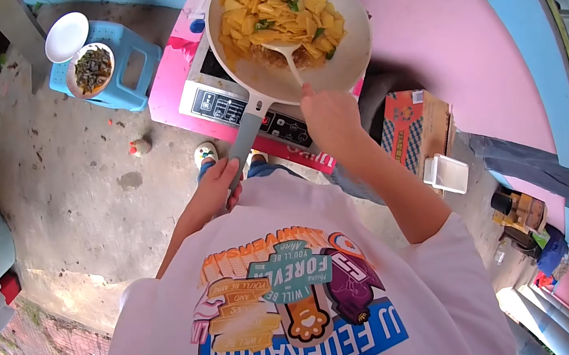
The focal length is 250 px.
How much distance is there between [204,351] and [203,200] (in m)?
0.242

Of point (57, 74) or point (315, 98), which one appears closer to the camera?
point (315, 98)

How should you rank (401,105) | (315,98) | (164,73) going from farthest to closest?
(401,105) > (164,73) > (315,98)

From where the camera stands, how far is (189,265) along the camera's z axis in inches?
10.98

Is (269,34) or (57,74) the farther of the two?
(57,74)

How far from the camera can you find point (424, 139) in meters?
0.830

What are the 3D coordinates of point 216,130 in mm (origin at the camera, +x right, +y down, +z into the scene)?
(-166, -117, 595)

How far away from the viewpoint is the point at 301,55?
51.4 cm

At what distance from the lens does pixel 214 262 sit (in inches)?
10.24

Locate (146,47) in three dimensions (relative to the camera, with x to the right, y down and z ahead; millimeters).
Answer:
(-573, -582, 848)

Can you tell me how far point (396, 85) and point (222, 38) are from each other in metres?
0.912

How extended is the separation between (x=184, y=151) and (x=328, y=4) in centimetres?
105.5

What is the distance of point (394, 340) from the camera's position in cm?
15.0

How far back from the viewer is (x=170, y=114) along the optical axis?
568mm

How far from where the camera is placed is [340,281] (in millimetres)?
207

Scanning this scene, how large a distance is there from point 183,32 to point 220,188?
0.435m

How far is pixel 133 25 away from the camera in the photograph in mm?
1007

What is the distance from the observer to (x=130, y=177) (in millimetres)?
1204

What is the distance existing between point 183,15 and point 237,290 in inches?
24.88

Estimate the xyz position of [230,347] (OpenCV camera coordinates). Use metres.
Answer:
(-0.041, 0.140, 0.166)

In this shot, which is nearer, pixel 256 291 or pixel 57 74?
pixel 256 291

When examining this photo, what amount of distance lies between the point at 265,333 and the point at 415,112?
938 mm

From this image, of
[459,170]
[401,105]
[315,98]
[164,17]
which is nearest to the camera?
[315,98]
